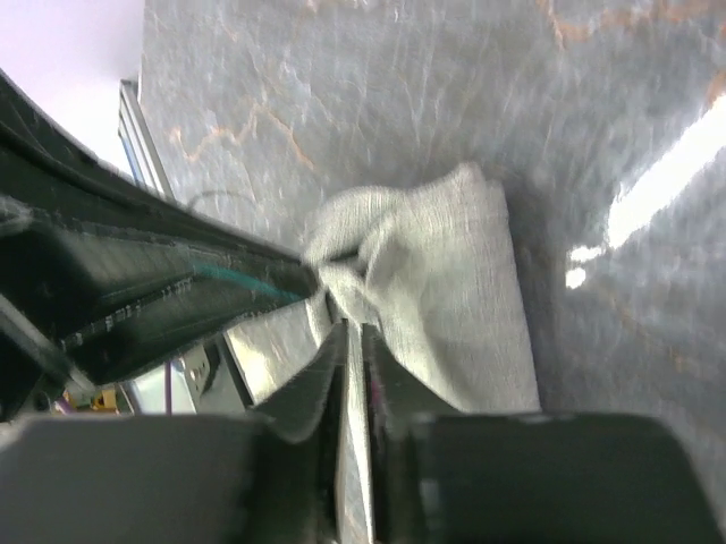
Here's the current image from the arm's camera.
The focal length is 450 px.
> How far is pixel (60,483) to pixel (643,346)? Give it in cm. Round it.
In the real scene, pixel (60,483) and pixel (643,346) are separated by 12 cm, point to point.
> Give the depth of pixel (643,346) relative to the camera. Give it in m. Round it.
The depth of pixel (643,346) is 0.11 m.
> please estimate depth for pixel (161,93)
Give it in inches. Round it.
The range from the camera to pixel (161,93) is 17 in.
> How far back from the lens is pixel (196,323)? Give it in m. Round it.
Pixel (196,323) appears at a camera distance of 0.16 m.
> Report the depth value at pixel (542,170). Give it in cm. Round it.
Relative to the camera, pixel (542,170) sits at a depth of 13 cm.
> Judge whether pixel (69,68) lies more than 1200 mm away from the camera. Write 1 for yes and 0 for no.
0
